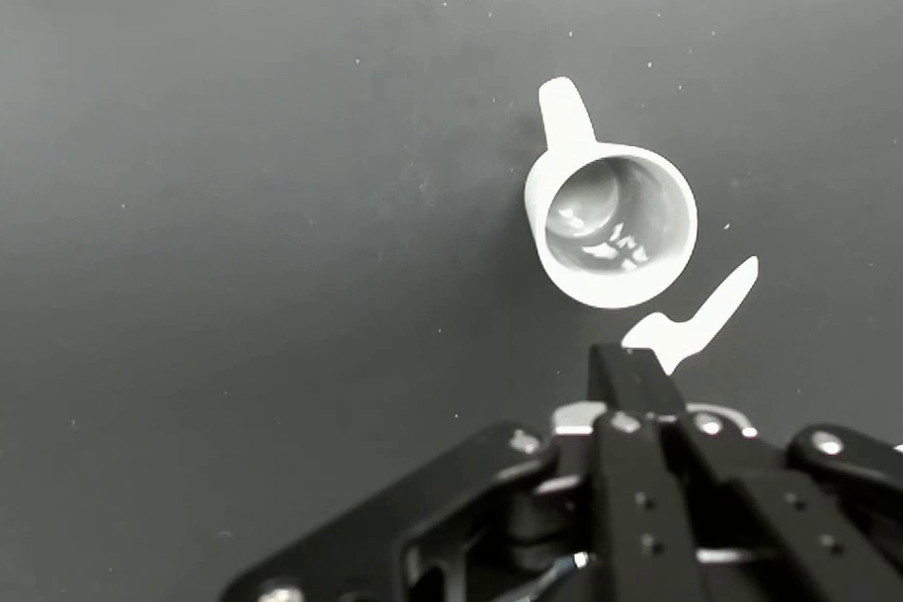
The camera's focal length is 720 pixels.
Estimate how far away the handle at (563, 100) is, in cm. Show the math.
True span ~ 3.6 cm
Opposite edges: (559, 77), (571, 144)
Span in the image = sqrt((571 - 559)**2 + (144 - 77)**2) = 68 px
Depth = focal length * true span / span in the image = 720 * 3.6 / 68 = 38.1 cm
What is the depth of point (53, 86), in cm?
45.3
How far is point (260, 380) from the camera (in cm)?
52.7
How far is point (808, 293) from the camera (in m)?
0.538
